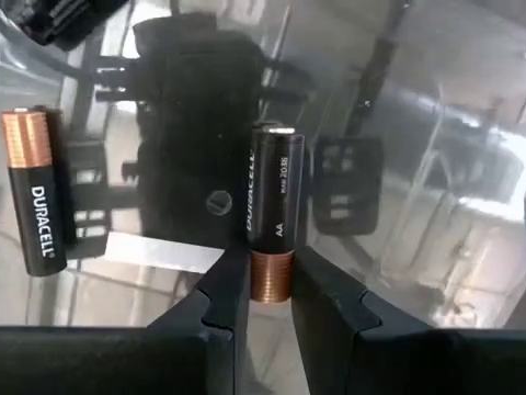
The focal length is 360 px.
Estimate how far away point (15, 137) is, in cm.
7.9
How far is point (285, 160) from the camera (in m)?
0.09
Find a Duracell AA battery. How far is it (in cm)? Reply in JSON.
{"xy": [26, 133], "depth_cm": 7.9}
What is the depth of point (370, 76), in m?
0.10
